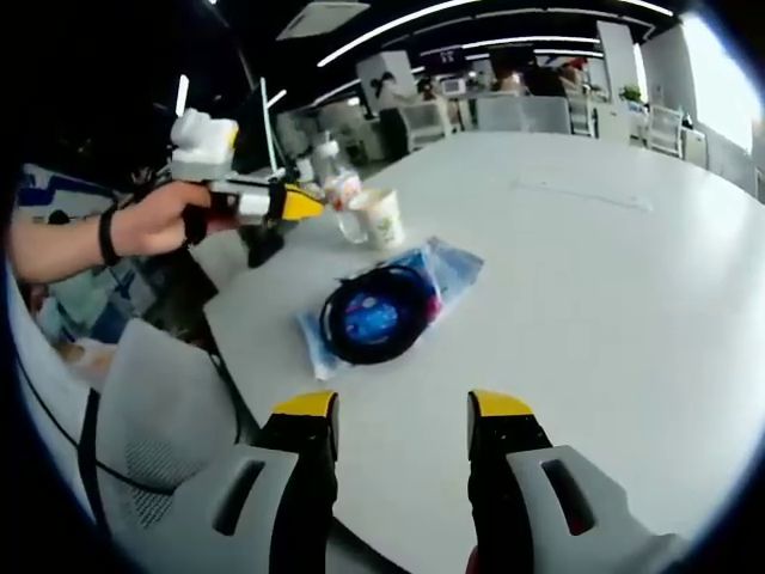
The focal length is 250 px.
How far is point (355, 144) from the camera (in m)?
3.903
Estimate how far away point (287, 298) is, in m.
0.370
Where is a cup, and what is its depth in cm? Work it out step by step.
Location: (375, 206)
Edges: (359, 222), (399, 214)
Apparent size = √((399 - 359)² + (222 - 214)²) = 41 px
Actual size ≈ 5.9 cm
Depth = focal length · actual size / apparent size = 250 · 5.9 / 41 = 36.0 cm
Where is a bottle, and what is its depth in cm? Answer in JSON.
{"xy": [341, 184], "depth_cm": 36.4}
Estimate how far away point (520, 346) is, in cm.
20.4
